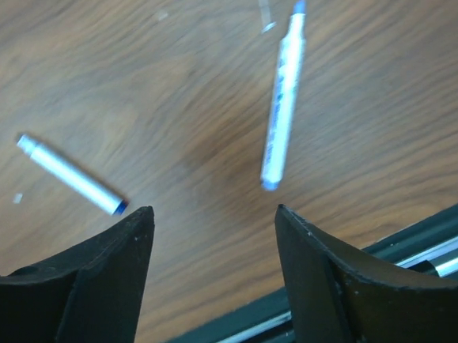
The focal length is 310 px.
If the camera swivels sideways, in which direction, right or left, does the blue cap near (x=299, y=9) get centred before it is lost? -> right
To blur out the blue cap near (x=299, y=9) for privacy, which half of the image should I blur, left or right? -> right
